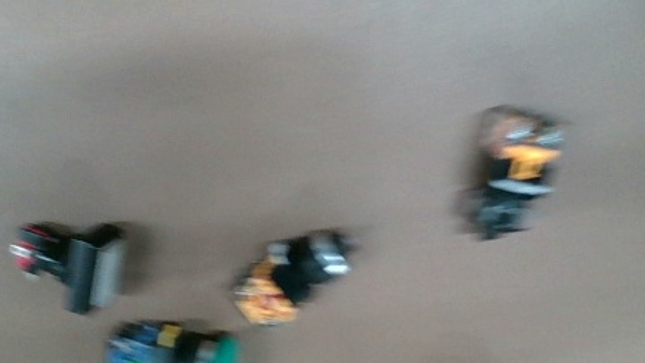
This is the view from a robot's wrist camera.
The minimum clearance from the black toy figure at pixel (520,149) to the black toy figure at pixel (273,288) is 0.073 metres.
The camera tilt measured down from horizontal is 75 deg.
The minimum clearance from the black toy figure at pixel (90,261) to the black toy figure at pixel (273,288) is 0.071 metres.
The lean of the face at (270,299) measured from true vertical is 81 deg.
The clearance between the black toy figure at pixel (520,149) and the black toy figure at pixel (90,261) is 0.209 metres.
